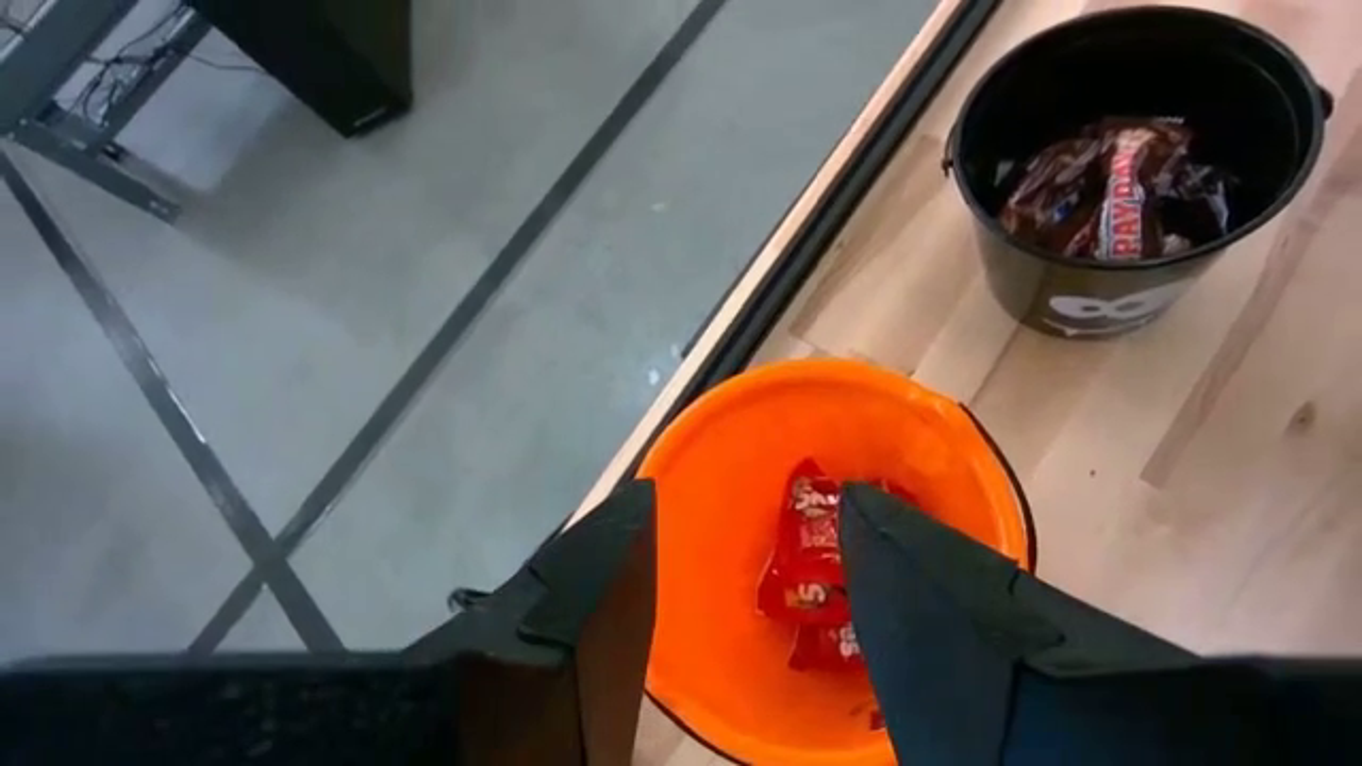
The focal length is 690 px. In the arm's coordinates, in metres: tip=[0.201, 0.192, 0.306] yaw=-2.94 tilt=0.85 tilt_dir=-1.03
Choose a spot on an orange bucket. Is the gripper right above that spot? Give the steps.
Orange bucket: at (835, 411)
Where the gripper would land: (911, 650)
Error right in the picture ≈ -0.013 m
Error up in the picture ≈ 0.098 m
Picture right, in the arm's axes = (cos(yaw), sin(yaw)) = (cos(-2.94), sin(-2.94)) = (-0.980, -0.200)
Picture up, in the arm's axes = (-sin(yaw), cos(yaw)) = (0.200, -0.980)
Move = error right × picture right + error up × picture up = -0.013 × (-0.980, -0.200) + 0.098 × (0.200, -0.980) = (0.032, -0.093) m
Goal = tip + move = (0.201, 0.192) + (0.032, -0.093) = (0.233, 0.099) m
Length of the move = √(0.032² + (-0.093)²) = 0.098 m
Lined up (within 0.02 m)? 0.098 ≥ 0.02, so no
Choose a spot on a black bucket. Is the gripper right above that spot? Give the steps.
Black bucket: at (1137, 62)
Where the gripper would land: (911, 650)
Error right in the picture ≈ 0.156 m
Error up in the picture ≈ 0.270 m
Picture right, in the arm's axes = (cos(yaw), sin(yaw)) = (cos(-2.94), sin(-2.94)) = (-0.980, -0.200)
Picture up, in the arm's axes = (-sin(yaw), cos(yaw)) = (0.200, -0.980)
Move = error right × picture right + error up × picture up = 0.156 × (-0.980, -0.200) + 0.270 × (0.200, -0.980) = (-0.099, -0.296) m
Goal = tip + move = (0.201, 0.192) + (-0.099, -0.296) = (0.102, -0.104) m
Length of the move = √((-0.099)² + (-0.296)²) = 0.312 m
Lined up (within 0.02 m)? 0.312 ≥ 0.02, so no
